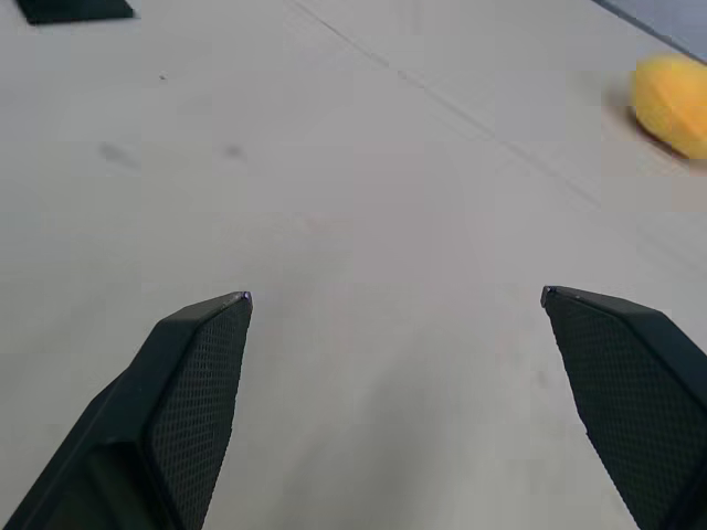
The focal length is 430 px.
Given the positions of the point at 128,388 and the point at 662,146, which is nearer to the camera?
the point at 128,388

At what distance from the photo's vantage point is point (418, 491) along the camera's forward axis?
13.7cm

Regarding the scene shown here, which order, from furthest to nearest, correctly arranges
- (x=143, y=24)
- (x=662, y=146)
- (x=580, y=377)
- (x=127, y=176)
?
(x=662, y=146), (x=143, y=24), (x=127, y=176), (x=580, y=377)

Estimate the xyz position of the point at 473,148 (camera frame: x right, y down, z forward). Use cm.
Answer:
(8.3, -7.9, 29.6)

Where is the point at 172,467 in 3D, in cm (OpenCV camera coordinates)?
(-2.5, 2.8, 6.1)

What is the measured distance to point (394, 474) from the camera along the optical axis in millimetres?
139

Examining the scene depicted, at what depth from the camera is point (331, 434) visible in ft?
0.46

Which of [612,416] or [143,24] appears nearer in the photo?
[612,416]

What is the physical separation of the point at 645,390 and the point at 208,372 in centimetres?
7.0

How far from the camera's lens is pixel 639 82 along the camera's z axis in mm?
367

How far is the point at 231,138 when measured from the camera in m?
0.23

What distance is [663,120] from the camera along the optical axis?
1.160 feet

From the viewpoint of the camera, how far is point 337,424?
0.14 meters

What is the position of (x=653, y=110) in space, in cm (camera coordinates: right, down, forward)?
(25.0, -12.8, 35.8)

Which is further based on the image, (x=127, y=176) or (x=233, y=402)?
(x=127, y=176)

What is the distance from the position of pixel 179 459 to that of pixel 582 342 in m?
0.07

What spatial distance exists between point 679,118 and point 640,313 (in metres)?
0.37

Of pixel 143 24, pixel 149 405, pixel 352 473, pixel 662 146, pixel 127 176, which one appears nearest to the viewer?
pixel 149 405

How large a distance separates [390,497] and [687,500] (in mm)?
90

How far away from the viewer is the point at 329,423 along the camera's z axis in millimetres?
144

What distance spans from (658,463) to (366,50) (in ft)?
1.10

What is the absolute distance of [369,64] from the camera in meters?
0.33

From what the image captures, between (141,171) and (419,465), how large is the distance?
0.573ft
